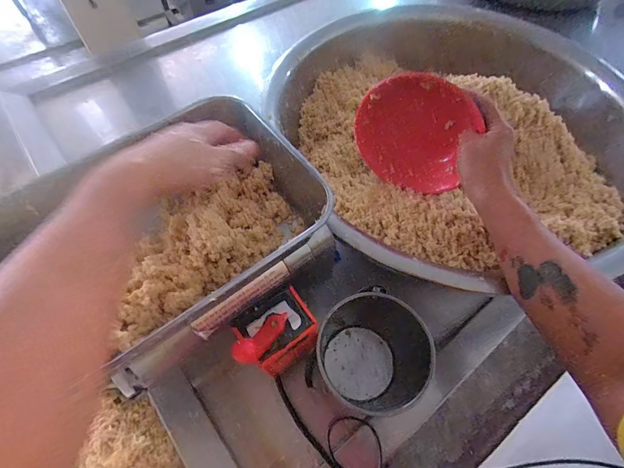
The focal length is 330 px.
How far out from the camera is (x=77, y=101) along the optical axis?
0.801 m

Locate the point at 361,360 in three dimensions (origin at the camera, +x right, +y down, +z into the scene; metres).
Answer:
(0.075, 0.193, 0.508)

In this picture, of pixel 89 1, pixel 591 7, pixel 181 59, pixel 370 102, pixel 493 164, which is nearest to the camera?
pixel 493 164

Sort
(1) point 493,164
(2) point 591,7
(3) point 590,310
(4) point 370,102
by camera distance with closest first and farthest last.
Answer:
(3) point 590,310 → (1) point 493,164 → (4) point 370,102 → (2) point 591,7

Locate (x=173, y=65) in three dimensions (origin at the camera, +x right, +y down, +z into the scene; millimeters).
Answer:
(-363, -442, 871)

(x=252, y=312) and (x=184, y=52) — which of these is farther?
(x=184, y=52)

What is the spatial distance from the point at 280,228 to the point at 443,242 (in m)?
0.215

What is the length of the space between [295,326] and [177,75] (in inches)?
31.28

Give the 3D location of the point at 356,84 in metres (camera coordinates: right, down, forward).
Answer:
(0.085, -0.288, 0.639)

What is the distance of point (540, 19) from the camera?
4.608 feet

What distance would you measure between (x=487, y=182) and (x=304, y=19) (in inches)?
35.76

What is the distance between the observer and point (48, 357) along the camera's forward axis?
17.0 centimetres

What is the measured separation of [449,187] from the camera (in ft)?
1.526

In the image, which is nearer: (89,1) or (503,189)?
(503,189)

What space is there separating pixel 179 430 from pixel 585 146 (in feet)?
2.853

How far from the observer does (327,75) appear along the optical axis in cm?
66.6

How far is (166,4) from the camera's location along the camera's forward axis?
7.037 feet

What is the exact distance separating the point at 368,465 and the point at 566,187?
500mm

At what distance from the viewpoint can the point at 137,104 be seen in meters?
0.863

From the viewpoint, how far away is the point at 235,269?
0.327 metres

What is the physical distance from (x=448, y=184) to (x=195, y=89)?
2.311ft

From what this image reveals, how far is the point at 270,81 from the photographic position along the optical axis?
54.6 cm

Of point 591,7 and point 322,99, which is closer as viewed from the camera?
point 322,99
